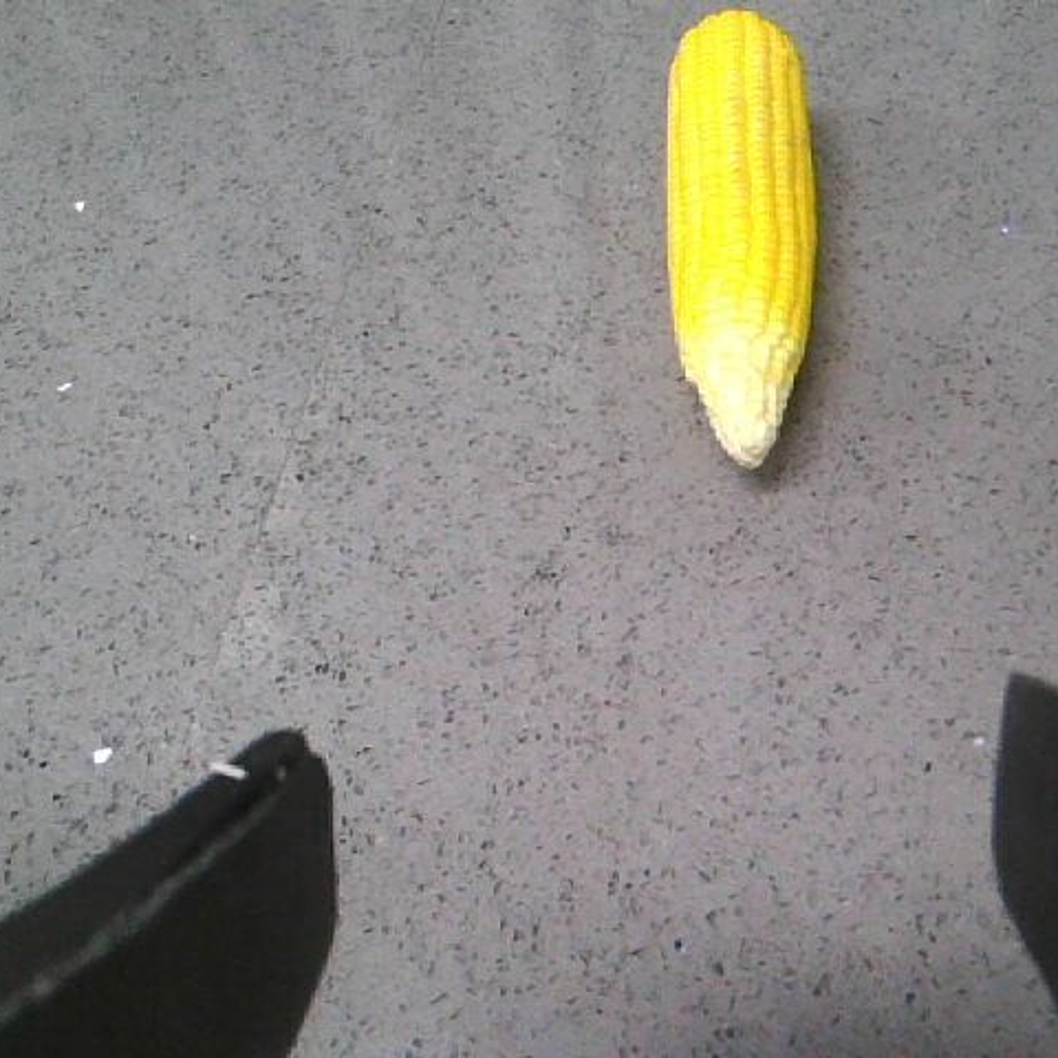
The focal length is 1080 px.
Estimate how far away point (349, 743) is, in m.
0.276
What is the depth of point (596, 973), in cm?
24.3
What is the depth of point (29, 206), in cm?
40.0
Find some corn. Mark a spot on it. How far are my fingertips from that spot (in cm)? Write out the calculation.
Where the fingertips would meet: at (677, 801), depth ≈ 11.7 cm
Corn: at (741, 214), depth ≈ 32.4 cm
Ahead = object depth - fingertip depth = 32.4 - 11.7 = 20.7 cm
Right of the fingertips ≈ 2.4 cm
Down from the fingertips ≈ -11.8 cm
Total distance = √(ahead² + right² + down²) = √(20.7² + 2.4² + (-11.8)²) = 23.9 cm
